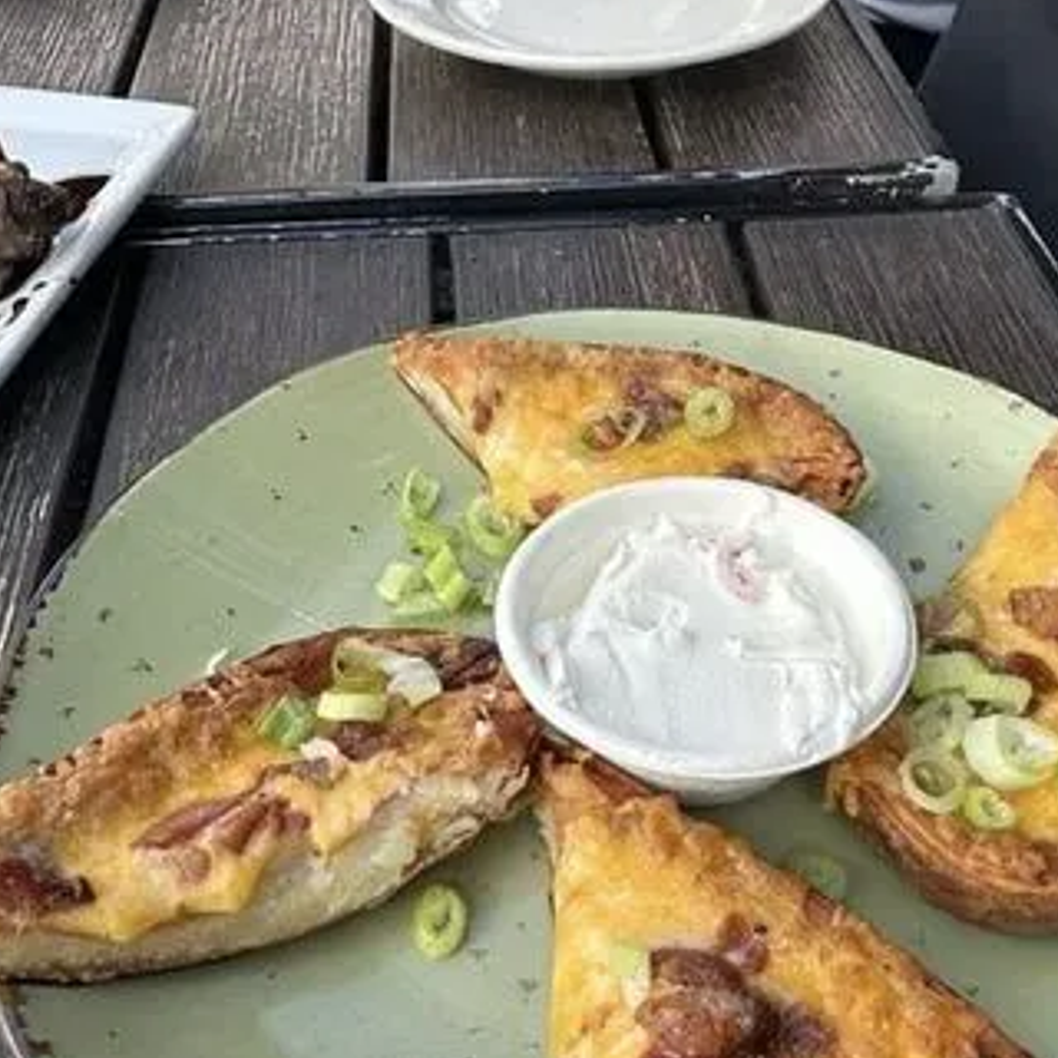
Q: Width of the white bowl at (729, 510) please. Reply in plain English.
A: My estimate is 8 centimeters.
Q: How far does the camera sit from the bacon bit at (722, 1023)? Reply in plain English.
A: Maybe 45 centimeters.
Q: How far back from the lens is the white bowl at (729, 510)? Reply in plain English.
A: Approximately 55 centimeters.
